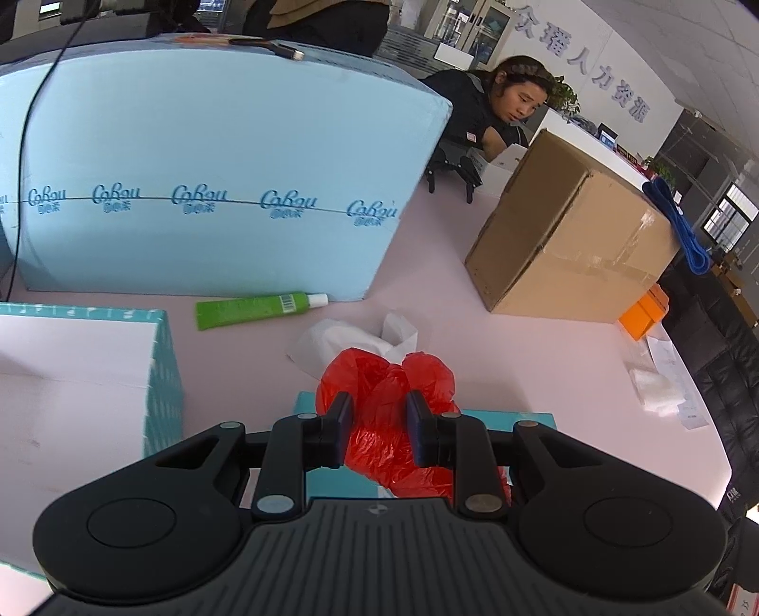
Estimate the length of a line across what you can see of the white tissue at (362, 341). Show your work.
Physical span ≈ 14.8 cm
Edges: (287, 355), (417, 331)
Span in pixels = √((417 - 287)² + (355 - 331)²) = 132 px
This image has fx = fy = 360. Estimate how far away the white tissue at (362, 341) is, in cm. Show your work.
Distance from the camera = focal length · physical span / span in pixels = 360 · 14.8 / 132 = 40.4 cm
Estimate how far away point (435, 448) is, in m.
0.103
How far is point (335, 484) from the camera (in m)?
0.265
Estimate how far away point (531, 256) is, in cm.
45.6
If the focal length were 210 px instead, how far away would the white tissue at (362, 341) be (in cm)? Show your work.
Distance from the camera = focal length · physical span / span in pixels = 210 · 14.8 / 132 = 23.5 cm
